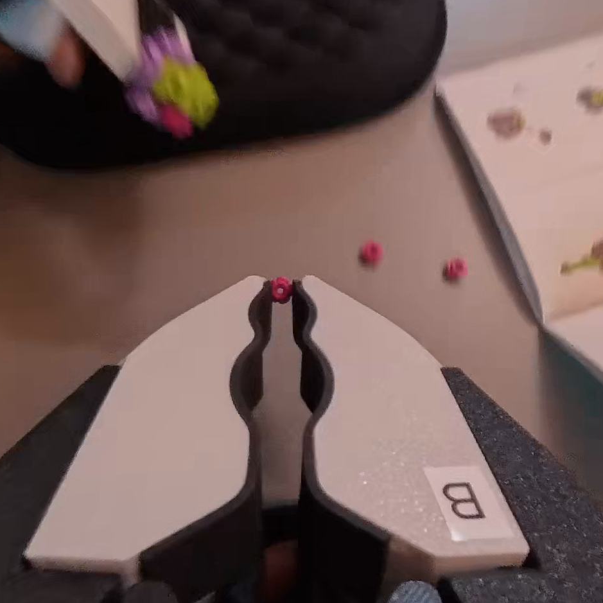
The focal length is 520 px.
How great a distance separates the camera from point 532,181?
0.608 ft

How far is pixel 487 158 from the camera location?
0.189 meters

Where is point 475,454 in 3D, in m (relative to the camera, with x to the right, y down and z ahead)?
(0.026, 0.023, 0.078)

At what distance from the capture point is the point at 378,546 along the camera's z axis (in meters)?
0.066

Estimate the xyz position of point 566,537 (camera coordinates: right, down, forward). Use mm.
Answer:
(34, 31, 67)

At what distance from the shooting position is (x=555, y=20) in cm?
21.5

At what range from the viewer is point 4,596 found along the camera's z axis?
0.190 feet

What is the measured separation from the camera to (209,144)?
0.193 metres

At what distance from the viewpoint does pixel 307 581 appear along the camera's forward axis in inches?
5.51

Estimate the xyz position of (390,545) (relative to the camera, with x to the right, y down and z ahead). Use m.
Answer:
(0.011, 0.031, 0.065)

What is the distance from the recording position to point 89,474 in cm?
7.3

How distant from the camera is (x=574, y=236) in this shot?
0.586ft
